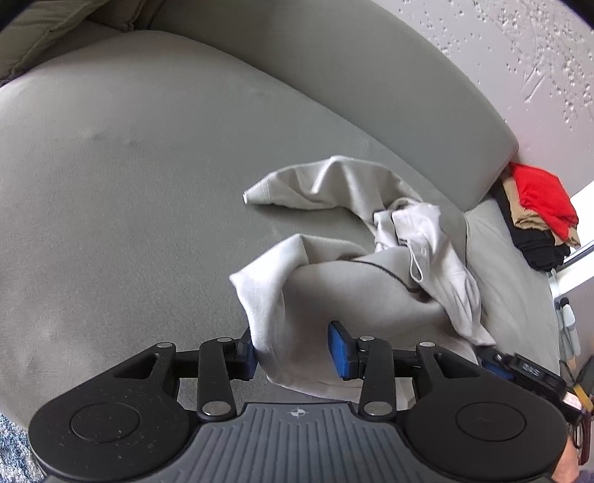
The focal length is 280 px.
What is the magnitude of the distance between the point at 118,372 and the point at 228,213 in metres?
0.161

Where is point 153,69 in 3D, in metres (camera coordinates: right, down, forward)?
(-0.201, -0.265, 0.271)

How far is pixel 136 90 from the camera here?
0.234 metres

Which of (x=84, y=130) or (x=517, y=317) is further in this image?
(x=517, y=317)

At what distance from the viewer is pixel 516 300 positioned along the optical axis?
377 millimetres

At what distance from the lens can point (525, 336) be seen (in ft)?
1.100

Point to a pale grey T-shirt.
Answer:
(352, 281)

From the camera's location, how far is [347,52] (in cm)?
40.9

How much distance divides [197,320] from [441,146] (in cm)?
55.9

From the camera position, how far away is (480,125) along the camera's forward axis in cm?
44.7

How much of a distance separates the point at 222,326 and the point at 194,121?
0.223 metres

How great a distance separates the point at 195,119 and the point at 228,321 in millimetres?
224

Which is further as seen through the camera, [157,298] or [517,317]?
[517,317]

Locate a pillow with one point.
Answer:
(44,34)

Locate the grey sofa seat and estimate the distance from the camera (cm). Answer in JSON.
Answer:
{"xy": [130, 185], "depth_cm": 17.4}

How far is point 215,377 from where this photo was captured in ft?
0.239

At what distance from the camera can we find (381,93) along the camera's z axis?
0.445 metres

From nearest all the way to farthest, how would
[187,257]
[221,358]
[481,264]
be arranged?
[221,358], [187,257], [481,264]

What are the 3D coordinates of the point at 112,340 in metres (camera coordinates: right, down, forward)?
(-0.100, 0.043, 0.118)

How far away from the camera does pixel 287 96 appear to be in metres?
0.383
